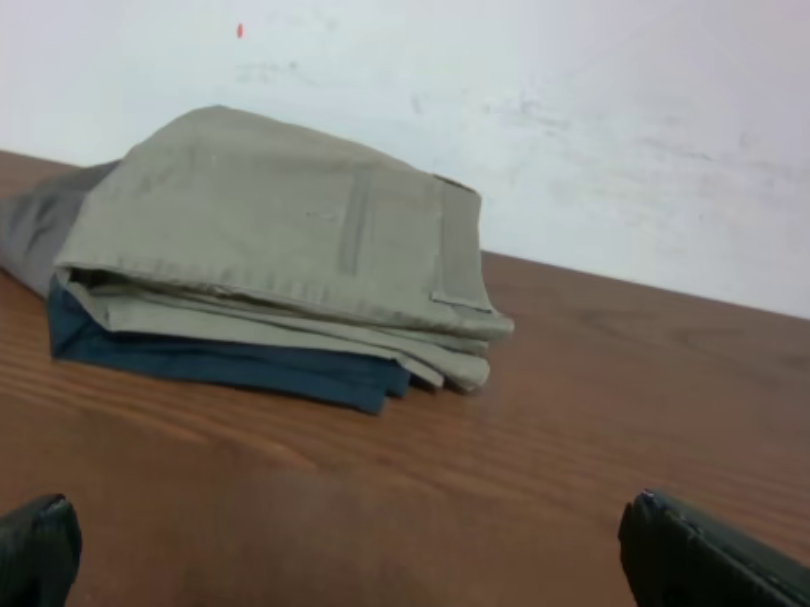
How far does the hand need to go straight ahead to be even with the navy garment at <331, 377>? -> 24.3 centimetres
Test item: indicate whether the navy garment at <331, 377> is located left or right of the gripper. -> left
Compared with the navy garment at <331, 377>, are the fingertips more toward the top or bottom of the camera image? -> bottom
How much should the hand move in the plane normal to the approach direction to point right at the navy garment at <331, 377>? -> left: 1.3 centimetres and down: 12.3 centimetres
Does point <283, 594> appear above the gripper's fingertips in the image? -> no
